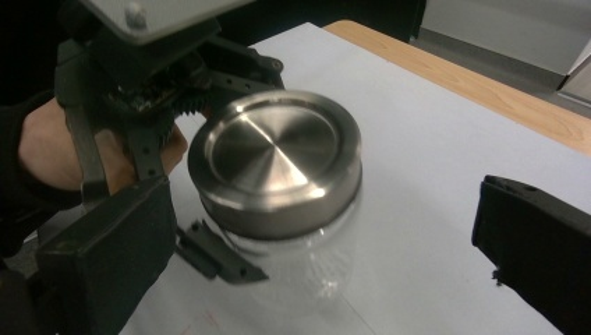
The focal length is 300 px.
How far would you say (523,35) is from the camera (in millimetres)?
1460

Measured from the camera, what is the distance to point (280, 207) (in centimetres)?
10.6

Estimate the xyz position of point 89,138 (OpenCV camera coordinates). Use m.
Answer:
(-0.080, -0.011, 0.117)

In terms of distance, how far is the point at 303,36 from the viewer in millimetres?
533

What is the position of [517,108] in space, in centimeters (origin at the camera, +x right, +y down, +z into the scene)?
(29.7, -7.9, 40.1)

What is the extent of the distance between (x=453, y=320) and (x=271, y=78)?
0.219 meters

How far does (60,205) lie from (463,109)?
1.382ft

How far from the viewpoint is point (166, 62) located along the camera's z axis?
0.379ft

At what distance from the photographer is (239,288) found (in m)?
0.253

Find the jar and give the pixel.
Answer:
(293, 257)

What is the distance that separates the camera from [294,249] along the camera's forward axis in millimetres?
121

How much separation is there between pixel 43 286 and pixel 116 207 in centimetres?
2.0

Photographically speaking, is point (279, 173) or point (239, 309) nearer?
point (279, 173)

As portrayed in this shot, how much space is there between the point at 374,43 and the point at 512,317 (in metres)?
0.449

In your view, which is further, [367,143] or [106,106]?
[367,143]

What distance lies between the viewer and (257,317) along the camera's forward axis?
0.237m

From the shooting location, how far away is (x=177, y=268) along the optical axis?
268mm
